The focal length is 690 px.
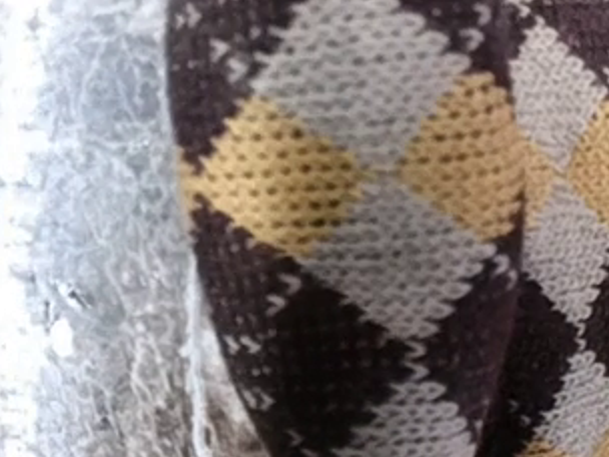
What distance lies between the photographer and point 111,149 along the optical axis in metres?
0.103

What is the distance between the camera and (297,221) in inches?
2.82

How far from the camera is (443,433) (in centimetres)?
7.5

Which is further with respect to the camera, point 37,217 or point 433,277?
point 37,217

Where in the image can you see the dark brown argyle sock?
(535,261)

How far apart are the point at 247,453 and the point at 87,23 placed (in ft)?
0.237

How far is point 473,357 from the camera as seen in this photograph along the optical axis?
7.6 cm

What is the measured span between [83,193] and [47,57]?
22 mm

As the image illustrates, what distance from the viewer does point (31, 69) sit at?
0.100 m

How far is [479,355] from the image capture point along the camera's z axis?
76 mm

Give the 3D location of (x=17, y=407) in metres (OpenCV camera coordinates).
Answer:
(-0.046, 0.028, 0.100)

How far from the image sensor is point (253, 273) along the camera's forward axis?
7.4 centimetres

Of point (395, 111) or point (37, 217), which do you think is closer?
point (395, 111)

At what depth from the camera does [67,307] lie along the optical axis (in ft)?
0.333

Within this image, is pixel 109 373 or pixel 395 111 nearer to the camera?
pixel 395 111

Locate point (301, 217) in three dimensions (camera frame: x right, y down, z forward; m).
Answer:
(0.000, -0.001, 0.072)

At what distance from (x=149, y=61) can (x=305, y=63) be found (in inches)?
1.68

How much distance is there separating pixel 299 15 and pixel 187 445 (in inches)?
2.68
